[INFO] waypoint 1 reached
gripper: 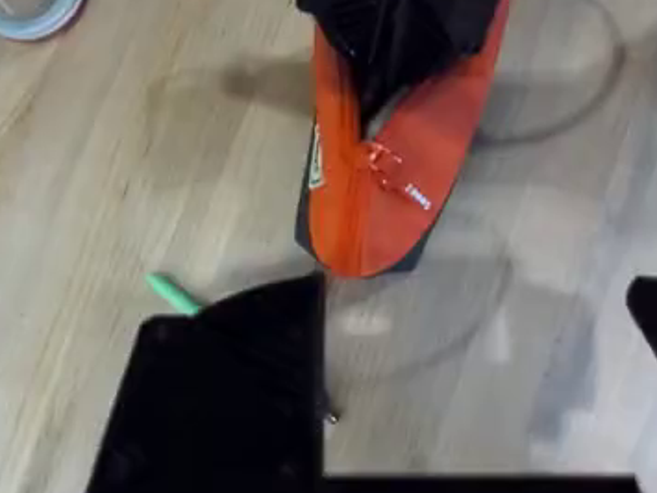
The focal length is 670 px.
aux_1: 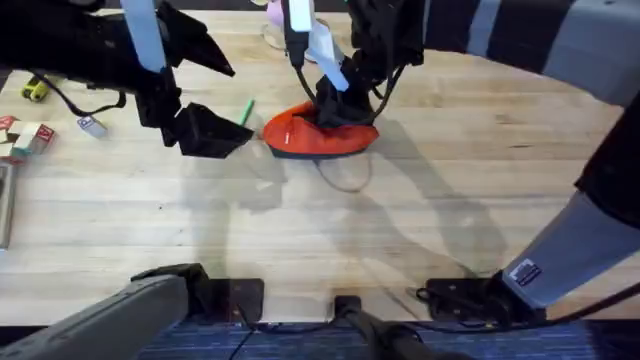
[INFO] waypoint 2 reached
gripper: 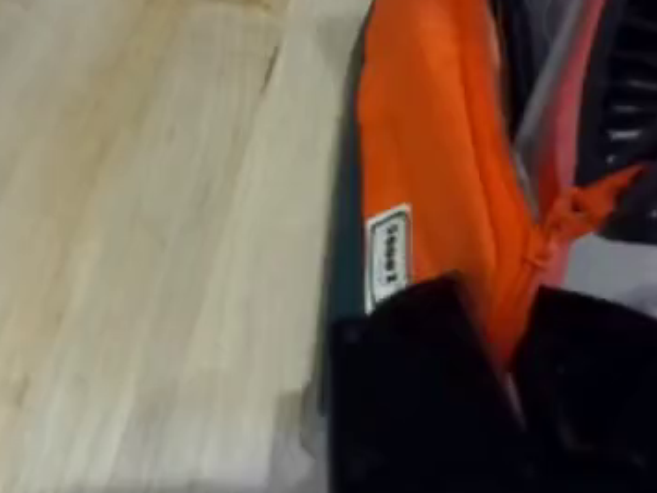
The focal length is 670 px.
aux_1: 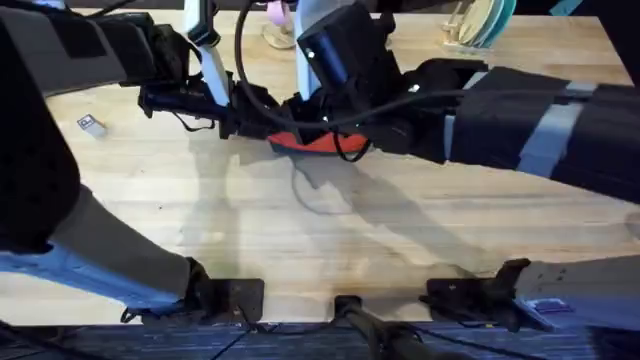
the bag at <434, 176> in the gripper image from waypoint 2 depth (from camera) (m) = 0.209
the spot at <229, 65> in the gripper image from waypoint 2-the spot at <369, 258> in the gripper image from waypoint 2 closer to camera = spot at <369, 258> in the gripper image from waypoint 2
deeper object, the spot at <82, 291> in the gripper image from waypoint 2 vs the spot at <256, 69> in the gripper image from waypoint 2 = spot at <256, 69> in the gripper image from waypoint 2
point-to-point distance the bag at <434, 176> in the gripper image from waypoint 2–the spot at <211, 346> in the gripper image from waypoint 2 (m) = 0.111
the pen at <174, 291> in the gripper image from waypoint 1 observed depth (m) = 0.414
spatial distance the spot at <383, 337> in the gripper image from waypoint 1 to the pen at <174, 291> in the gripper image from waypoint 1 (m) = 0.131
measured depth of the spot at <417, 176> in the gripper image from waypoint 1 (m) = 0.357
